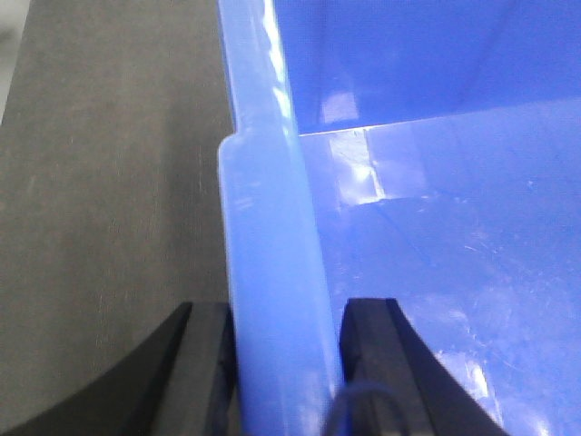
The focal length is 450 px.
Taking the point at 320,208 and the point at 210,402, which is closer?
the point at 210,402

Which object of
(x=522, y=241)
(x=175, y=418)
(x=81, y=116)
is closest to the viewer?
(x=175, y=418)

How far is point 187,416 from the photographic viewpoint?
73 mm

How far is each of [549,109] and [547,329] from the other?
0.521 feet

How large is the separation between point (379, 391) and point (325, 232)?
22.4 cm

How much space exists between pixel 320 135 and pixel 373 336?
0.814 feet

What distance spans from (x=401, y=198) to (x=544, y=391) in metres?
0.135

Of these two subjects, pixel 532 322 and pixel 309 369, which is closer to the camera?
pixel 309 369

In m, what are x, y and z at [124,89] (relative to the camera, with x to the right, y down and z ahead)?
(-0.185, -0.131, 0.545)

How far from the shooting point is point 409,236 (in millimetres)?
271

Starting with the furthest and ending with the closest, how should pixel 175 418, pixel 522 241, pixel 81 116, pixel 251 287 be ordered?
1. pixel 81 116
2. pixel 522 241
3. pixel 251 287
4. pixel 175 418

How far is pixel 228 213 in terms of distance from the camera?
107 mm

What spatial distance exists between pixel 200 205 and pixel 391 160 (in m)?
0.214

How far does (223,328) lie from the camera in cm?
9.3

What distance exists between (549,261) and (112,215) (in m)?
0.379

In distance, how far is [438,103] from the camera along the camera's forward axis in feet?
1.031

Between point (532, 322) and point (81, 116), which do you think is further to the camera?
point (81, 116)

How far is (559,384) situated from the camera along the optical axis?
0.266 meters

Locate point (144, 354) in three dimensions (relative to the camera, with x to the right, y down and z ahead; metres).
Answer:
(-0.025, 0.029, 0.084)

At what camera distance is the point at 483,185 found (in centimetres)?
29.5

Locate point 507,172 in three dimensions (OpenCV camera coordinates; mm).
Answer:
(151, -17, 300)

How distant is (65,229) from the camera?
1.473 feet

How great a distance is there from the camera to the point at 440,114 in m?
0.324
